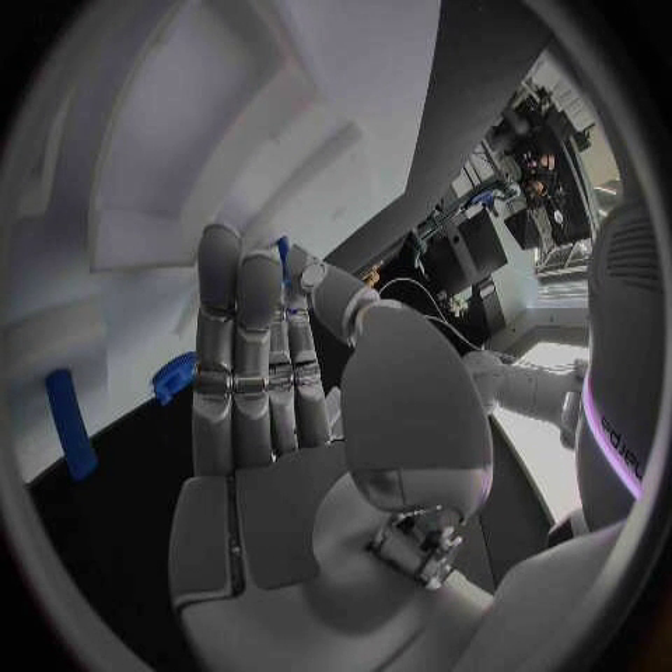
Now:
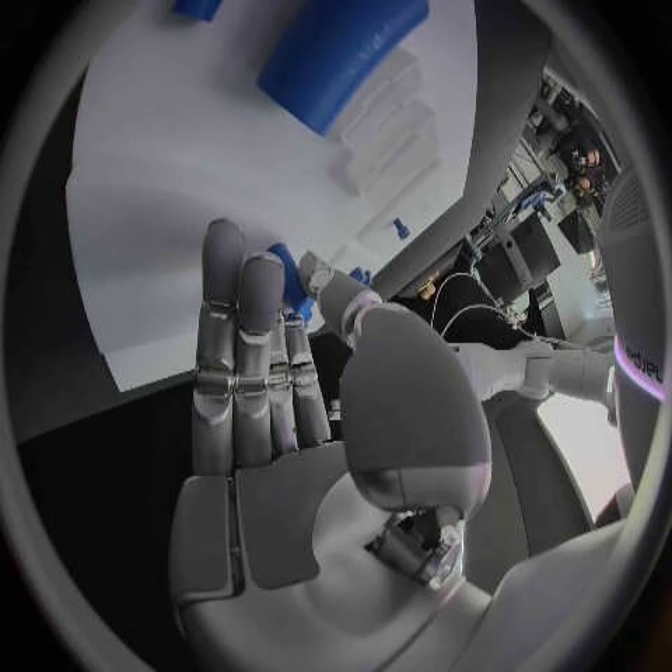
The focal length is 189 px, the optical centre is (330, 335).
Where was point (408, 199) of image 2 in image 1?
[303, 204]
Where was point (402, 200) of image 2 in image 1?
[290, 208]
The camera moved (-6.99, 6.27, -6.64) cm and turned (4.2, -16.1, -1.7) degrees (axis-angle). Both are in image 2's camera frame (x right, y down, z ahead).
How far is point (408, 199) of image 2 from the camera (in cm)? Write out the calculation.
Match in image 1: (303, 204)
Lens distortion: too large to triangulate
Estimated depth ≈ 17.9 cm
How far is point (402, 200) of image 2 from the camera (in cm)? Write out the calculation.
Match in image 1: (290, 208)
Lens distortion: too large to triangulate
Estimated depth ≈ 17.7 cm
